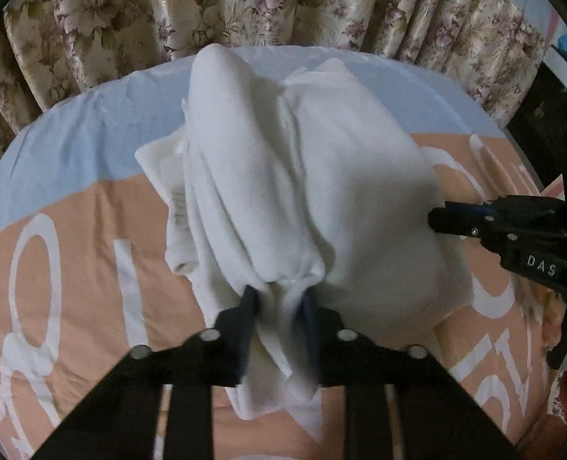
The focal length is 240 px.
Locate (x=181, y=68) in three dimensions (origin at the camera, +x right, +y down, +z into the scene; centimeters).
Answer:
(-14.5, -23.4, 25.8)

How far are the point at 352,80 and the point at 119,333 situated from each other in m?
0.294

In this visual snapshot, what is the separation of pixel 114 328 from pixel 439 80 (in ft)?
2.223

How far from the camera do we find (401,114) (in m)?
0.265

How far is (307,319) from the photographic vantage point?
3.56 inches

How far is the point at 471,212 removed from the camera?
121 millimetres

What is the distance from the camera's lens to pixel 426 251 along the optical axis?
142 mm

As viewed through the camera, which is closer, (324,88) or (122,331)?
(122,331)

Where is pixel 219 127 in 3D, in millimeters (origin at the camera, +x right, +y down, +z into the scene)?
(-37, -59, 123)

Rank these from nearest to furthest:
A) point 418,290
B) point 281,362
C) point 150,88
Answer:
point 281,362 < point 418,290 < point 150,88

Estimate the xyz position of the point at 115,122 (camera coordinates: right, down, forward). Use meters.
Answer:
(-0.196, -0.127, 0.203)

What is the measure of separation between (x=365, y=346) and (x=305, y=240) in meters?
0.062

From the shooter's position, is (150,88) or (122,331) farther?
(150,88)

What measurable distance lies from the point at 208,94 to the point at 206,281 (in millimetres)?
114

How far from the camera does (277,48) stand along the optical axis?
1.010 ft

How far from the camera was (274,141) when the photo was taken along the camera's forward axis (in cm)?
14.2

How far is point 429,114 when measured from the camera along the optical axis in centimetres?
28.3

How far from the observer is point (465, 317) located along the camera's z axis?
14.5 cm

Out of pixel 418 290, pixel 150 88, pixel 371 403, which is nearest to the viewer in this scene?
pixel 371 403

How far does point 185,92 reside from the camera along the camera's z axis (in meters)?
0.234

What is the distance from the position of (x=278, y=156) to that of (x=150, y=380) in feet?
0.417

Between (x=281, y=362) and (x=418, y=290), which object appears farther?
(x=418, y=290)

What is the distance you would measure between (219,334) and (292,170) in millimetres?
100
